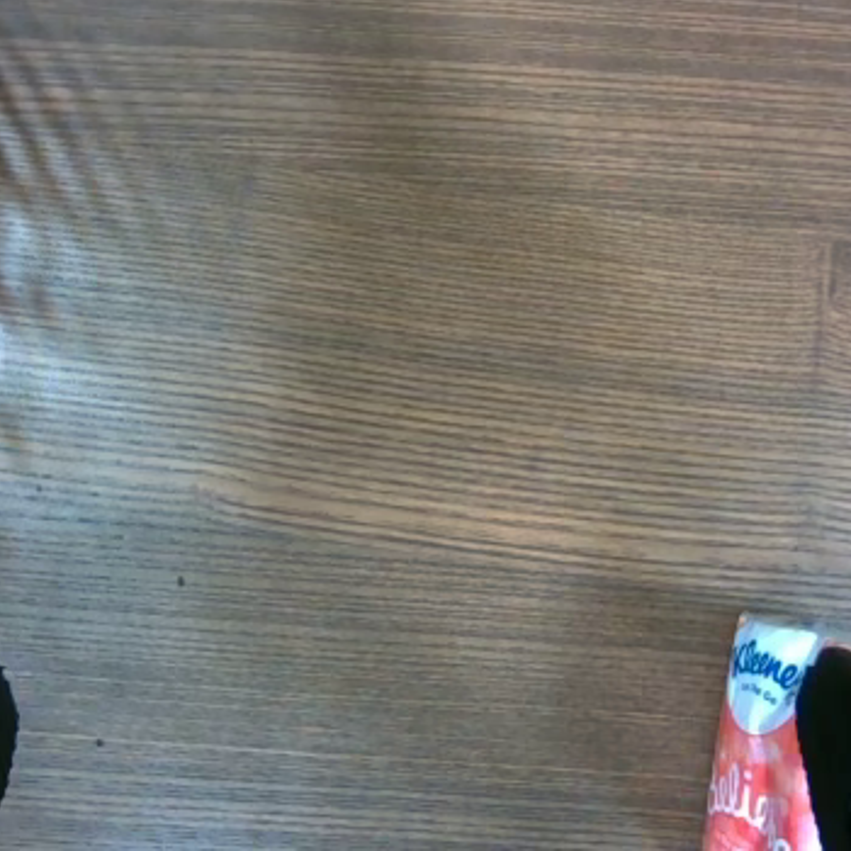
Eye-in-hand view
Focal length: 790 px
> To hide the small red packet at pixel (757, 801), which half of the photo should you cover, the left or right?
Right.
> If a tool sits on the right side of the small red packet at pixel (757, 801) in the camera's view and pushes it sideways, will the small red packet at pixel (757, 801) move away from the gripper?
No.
